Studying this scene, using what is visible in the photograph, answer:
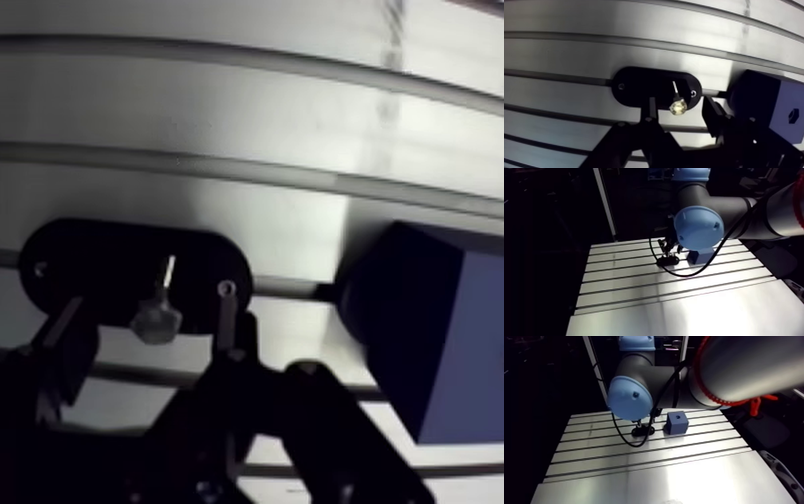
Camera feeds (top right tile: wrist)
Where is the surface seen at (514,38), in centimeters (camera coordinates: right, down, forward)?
(-17.7, -5.9, 19.6)

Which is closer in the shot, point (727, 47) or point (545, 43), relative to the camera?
point (545, 43)

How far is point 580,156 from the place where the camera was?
239 millimetres

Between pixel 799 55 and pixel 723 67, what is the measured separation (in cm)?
14.2

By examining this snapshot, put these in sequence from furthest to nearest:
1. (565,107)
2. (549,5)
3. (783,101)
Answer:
(565,107) → (549,5) → (783,101)

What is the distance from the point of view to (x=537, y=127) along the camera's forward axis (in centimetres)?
22.4

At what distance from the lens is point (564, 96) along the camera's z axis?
219 millimetres

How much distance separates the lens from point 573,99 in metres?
0.221

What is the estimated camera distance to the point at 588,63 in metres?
0.213

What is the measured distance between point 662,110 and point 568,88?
0.119 metres

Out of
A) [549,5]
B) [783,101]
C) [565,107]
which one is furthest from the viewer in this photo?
[565,107]

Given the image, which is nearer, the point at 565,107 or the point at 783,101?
the point at 783,101

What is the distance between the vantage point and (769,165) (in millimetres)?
95

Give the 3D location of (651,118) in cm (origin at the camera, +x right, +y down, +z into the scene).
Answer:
(-0.2, 2.4, 13.6)

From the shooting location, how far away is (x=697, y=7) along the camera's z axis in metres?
0.215

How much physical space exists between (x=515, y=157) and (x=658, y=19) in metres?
0.290

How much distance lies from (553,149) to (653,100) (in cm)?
17.1

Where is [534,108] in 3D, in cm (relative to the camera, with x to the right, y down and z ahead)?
(-15.5, 3.2, 21.7)

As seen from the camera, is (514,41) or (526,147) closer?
(514,41)

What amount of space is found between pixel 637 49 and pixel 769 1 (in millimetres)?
193

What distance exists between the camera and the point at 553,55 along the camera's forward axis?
20.6 centimetres

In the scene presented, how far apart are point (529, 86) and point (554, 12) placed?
9.9 centimetres

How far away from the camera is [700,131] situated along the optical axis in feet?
0.821
